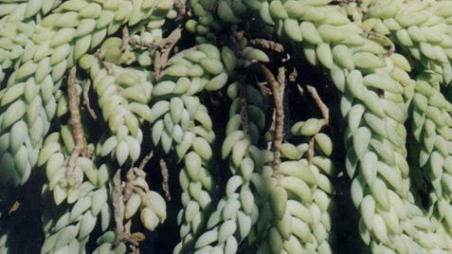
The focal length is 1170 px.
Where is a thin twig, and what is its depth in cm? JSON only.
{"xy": [276, 114], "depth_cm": 89.5}
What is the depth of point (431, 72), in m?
0.93
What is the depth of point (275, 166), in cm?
88.1
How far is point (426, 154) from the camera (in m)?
0.94
